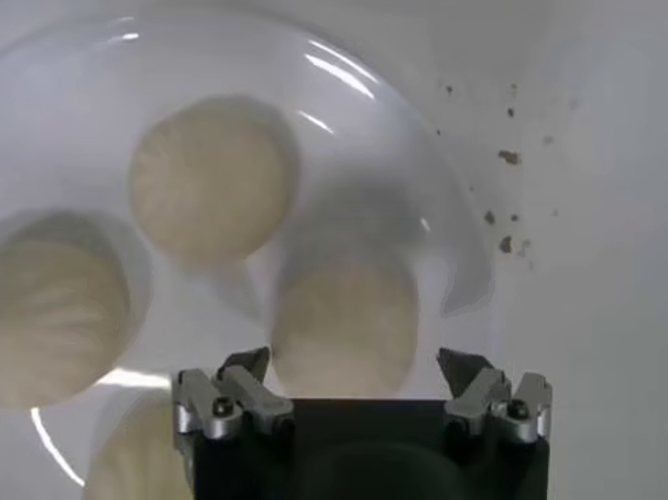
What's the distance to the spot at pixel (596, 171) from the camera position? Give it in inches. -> Roughly 11.4 inches
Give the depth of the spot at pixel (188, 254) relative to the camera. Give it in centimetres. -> Roughly 24.1 centimetres
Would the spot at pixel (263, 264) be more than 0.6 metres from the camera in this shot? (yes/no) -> No
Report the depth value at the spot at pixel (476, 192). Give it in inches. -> Roughly 10.9 inches
